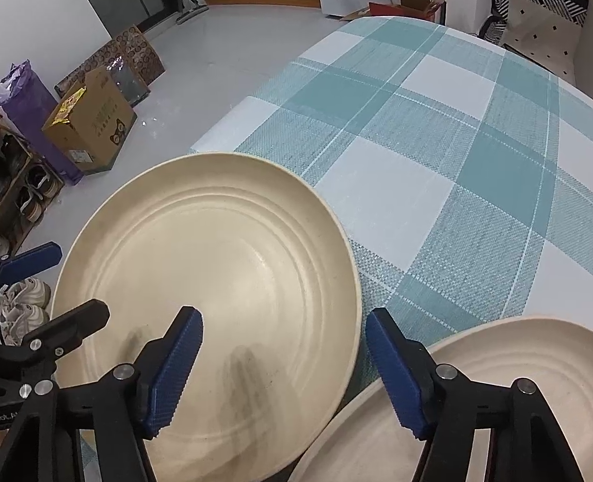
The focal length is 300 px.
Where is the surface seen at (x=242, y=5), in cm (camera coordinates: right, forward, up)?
(-34.8, 153.8, 161.8)

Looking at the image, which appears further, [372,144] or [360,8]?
[360,8]

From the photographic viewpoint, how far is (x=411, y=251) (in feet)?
0.518

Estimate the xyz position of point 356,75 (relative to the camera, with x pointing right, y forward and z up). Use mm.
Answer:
(56, 237, 150)

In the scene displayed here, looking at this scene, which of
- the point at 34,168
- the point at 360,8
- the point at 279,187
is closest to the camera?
the point at 279,187

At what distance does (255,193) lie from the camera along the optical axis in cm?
17.5

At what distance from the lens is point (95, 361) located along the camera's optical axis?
0.150 metres

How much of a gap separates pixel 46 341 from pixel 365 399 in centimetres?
15.0

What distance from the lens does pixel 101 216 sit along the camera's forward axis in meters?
0.180

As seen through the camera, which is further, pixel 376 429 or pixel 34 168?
pixel 34 168

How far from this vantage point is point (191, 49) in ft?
4.310

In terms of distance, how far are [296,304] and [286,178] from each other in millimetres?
68

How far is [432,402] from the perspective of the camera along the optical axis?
0.066 meters

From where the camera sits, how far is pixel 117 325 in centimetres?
16.1

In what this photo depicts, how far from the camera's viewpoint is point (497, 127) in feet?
0.610

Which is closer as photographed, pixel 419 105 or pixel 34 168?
pixel 419 105

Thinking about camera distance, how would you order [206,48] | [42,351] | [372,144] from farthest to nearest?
1. [206,48]
2. [372,144]
3. [42,351]

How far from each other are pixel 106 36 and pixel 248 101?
1.397m

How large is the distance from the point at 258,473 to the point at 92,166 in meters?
1.188

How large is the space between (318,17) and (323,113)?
1.455 meters

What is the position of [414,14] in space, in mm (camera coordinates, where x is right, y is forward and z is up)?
(430, 765, 798)

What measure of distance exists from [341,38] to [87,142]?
0.949 m

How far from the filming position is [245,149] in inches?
8.46
